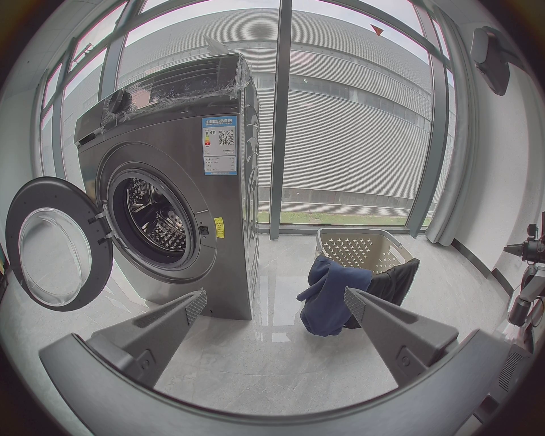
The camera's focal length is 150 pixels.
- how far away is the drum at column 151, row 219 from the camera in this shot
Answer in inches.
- Around 21.9 inches.
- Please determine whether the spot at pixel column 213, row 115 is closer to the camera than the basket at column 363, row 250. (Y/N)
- Y
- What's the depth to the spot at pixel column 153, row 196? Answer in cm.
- Its depth is about 61.4 centimetres.
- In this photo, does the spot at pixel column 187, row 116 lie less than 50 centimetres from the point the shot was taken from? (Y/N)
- Y
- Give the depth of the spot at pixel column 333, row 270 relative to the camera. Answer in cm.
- The camera is 38.9 centimetres from the spot at pixel column 333, row 270.
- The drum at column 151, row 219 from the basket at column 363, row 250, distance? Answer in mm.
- I get 1014 millimetres.
